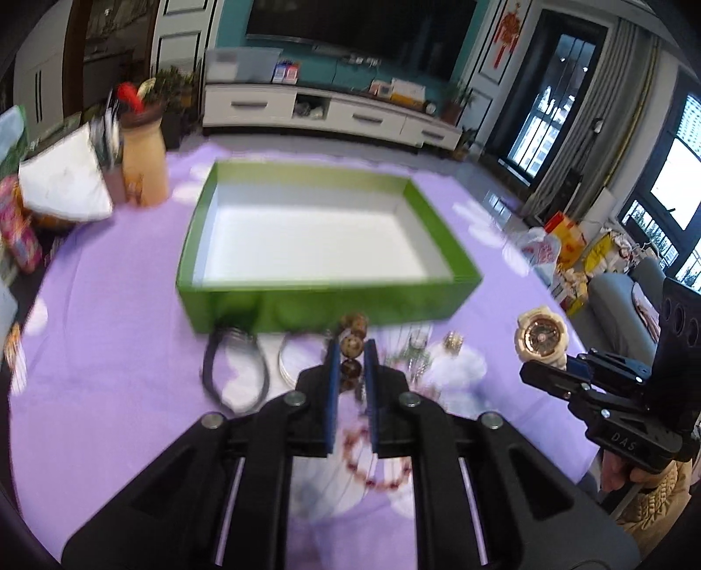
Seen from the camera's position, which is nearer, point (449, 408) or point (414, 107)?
point (449, 408)

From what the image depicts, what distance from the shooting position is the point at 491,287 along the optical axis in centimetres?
36.9

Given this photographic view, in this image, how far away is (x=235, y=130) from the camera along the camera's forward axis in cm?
149.7

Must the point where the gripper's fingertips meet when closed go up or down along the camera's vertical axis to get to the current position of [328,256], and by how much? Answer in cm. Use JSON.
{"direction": "up", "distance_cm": 6.1}

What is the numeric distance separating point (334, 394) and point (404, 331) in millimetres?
201

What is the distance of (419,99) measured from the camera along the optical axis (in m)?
1.871

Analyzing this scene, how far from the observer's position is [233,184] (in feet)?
1.025

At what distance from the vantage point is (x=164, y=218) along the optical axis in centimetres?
29.1

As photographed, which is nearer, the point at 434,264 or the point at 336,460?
the point at 336,460

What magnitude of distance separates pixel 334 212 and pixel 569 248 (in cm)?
144.1

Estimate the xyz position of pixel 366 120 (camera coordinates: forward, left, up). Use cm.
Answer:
(170.1, -12.0, 114.1)

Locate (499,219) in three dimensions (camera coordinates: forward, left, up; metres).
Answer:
(1.703, -1.081, 0.426)

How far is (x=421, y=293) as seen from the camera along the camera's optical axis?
0.233m

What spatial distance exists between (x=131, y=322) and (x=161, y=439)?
0.380 feet

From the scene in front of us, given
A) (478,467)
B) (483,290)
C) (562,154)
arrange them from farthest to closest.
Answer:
(562,154) → (483,290) → (478,467)

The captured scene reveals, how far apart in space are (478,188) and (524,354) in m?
2.256

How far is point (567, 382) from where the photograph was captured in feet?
0.392

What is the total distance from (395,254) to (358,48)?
1971 mm

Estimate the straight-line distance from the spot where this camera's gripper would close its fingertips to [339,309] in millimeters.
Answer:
93

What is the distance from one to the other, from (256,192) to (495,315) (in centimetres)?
36.5

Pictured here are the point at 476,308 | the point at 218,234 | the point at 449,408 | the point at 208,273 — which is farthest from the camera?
the point at 476,308

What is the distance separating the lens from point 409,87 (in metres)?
1.784

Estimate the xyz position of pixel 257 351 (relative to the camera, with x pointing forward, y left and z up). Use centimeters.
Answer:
(20.3, 7.5, -5.9)

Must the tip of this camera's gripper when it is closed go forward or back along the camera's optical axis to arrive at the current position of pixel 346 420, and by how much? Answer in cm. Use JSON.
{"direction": "forward", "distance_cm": 6.7}

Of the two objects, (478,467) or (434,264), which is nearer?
(478,467)

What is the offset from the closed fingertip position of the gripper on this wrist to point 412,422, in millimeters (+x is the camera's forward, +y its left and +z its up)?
(-60, -19, -8)

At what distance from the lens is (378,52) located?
1.488 meters
